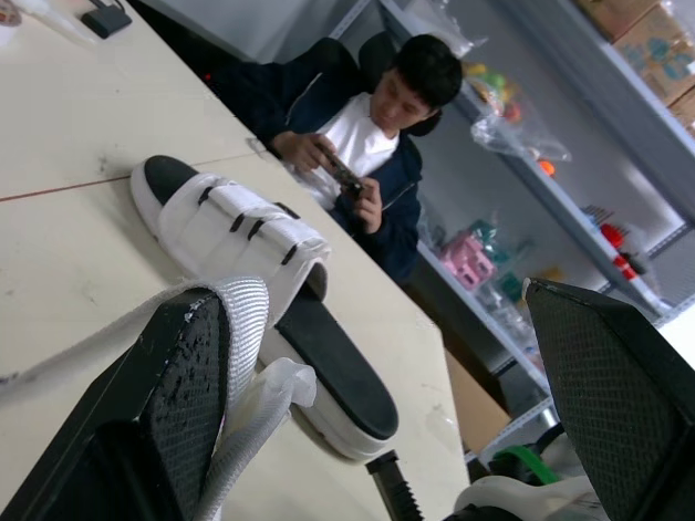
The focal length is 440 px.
Question: Can you tell me whether the point at 154,168 or the seated person at 362,114 is closer to the camera?
[A] the point at 154,168
[B] the seated person at 362,114
Answer: [A] the point at 154,168

Question: Can you tell me whether the point at 111,146 or the point at 407,122 is closer to the camera?
[A] the point at 407,122
[B] the point at 111,146
Answer: [B] the point at 111,146

Question: Can you tell me whether the point at 128,368 or the point at 183,187 is closer to the camera?
[A] the point at 128,368
[B] the point at 183,187
Answer: [A] the point at 128,368

Question: Next, the distance between the point at 111,146 and the seated person at 362,114.
[A] 1.809m
[B] 0.468m
[C] 0.920m
[D] 3.557m
Answer: [C] 0.920m

Question: does the point at 116,387 sit further than 0.029m away from the lens
[A] Yes
[B] No
Answer: [A] Yes

Question: how far away is the point at 622,472 from the camera in this shot
[A] 0.148m
[B] 0.318m
[C] 0.032m
[D] 0.069m
Answer: [D] 0.069m

